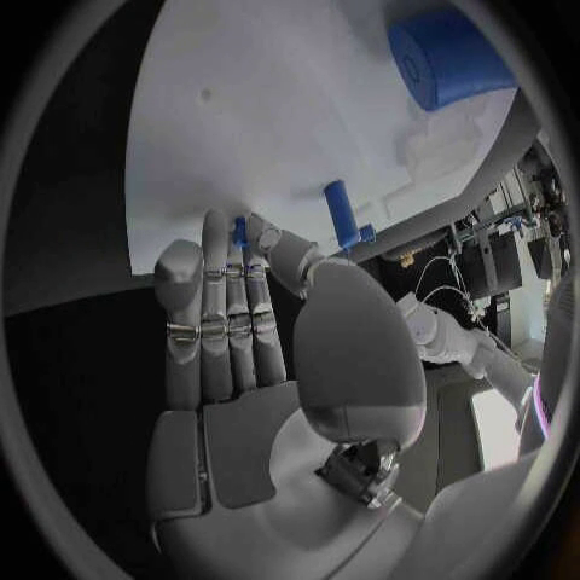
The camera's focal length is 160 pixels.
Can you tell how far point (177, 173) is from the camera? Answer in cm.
About 6.6 centimeters from the camera.
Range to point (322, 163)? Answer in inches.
The camera is 4.0 inches from point (322, 163).
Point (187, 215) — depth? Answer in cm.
Its depth is about 10.3 centimeters.
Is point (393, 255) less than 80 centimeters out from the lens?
No.
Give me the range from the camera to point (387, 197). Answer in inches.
6.5 inches, roughly.
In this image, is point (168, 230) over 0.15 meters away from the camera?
No.
